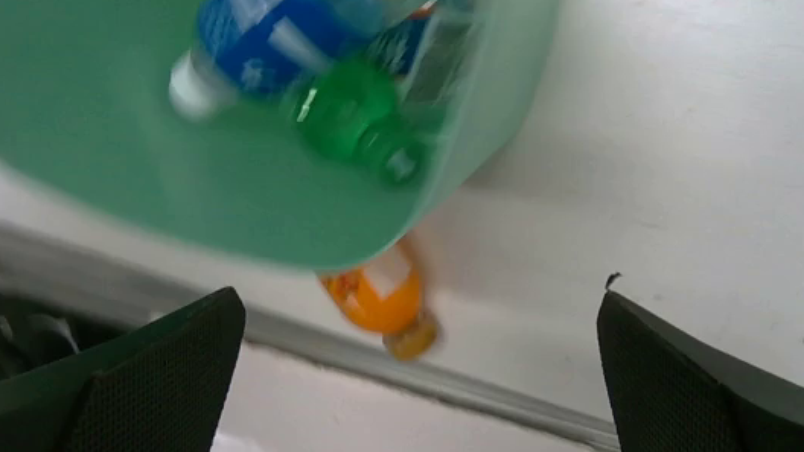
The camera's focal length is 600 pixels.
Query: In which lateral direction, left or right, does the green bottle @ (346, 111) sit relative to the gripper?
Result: left
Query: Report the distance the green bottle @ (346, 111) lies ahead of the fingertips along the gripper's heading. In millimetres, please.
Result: 178mm
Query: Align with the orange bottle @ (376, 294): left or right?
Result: left
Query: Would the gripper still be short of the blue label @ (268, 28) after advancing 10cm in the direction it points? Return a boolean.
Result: true
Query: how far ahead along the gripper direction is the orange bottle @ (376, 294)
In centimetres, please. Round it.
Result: 15cm
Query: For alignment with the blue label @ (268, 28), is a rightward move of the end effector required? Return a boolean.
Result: false
